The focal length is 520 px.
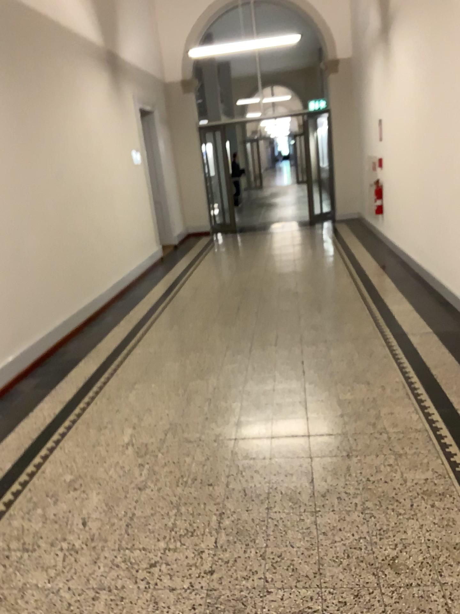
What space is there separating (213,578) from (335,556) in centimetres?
46

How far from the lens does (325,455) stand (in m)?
2.54

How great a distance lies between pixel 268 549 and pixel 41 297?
3186 mm

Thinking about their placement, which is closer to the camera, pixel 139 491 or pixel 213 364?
pixel 139 491

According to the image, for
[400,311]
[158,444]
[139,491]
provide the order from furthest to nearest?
[400,311]
[158,444]
[139,491]

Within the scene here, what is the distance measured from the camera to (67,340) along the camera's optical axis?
476 centimetres

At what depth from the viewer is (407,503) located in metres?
2.15

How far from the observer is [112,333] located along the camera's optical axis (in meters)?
4.81

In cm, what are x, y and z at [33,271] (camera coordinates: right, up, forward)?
(-167, 29, 437)

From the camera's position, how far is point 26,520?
7.68 feet

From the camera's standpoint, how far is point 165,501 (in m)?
2.35

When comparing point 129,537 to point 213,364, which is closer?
point 129,537

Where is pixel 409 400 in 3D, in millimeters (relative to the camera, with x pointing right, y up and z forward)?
(1030, -549, 2975)

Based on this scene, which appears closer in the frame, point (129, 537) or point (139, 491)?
point (129, 537)

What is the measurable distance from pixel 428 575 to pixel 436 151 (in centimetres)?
385

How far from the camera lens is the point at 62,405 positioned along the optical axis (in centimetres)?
344

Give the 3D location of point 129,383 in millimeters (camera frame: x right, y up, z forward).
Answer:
(-719, -556, 3656)

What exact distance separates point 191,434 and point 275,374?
2.85 ft

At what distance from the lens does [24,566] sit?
2064 mm

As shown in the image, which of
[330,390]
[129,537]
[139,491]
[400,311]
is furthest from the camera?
[400,311]

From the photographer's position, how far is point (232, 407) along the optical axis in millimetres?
3143

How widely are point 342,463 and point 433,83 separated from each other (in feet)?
12.1

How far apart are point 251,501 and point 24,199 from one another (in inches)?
129
